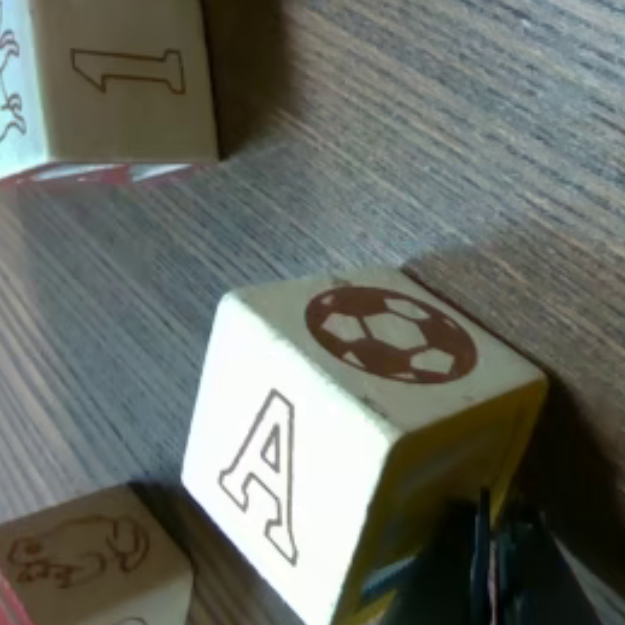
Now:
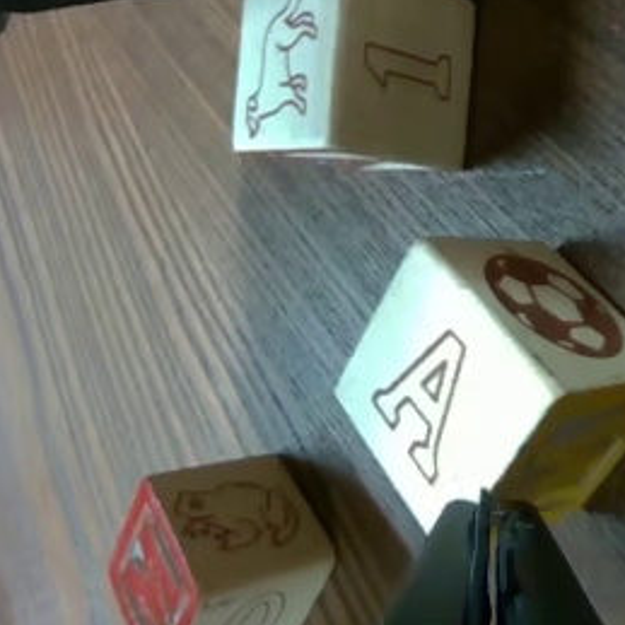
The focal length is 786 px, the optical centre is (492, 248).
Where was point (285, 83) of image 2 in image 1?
[5, 105]
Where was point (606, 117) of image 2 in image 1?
[326, 78]
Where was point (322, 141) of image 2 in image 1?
[44, 155]
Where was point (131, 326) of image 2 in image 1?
out of view
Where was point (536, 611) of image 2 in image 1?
on the gripper
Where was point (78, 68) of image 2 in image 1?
out of view
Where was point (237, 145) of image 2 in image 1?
out of view
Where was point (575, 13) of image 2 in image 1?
out of view
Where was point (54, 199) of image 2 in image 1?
out of view
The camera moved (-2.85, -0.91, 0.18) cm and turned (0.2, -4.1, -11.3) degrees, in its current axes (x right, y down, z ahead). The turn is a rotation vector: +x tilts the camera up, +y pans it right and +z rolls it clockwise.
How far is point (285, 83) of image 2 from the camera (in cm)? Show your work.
Match in image 1: (5, 105)
Lens distortion: small
With the camera's turn undone = (5, 105) rotated by (-0.2, 4.1, 11.3) degrees = (115, 30)
Parallax in x = 115 - 285 = -170 px
Pixels from centre = 115 - 492 = -377 px
Depth = (focal length * move right - pixels from centre * move ahead) / parallax = (786 * (-2.85) - (-377) * 0.18) / (-170) = (-2240.1 - (-67.86)) / (-170) = -2172.24 / (-170) = 12.8 cm
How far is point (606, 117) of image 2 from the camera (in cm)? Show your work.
Match in image 1: (326, 78)
Lens distortion: small
With the camera's turn undone = (326, 78) rotated by (-0.2, 4.1, 11.3) degrees = (419, 59)
Parallax in x = 419 - 606 = -187 px
Pixels from centre = 419 - 492 = -73 px
Depth = (focal length * move right - pixels from centre * move ahead) / parallax = (786 * (-2.85) - (-73) * 0.18) / (-187) = (-2240.1 - (-13.14)) / (-187) = -2226.96 / (-187) = 11.9 cm
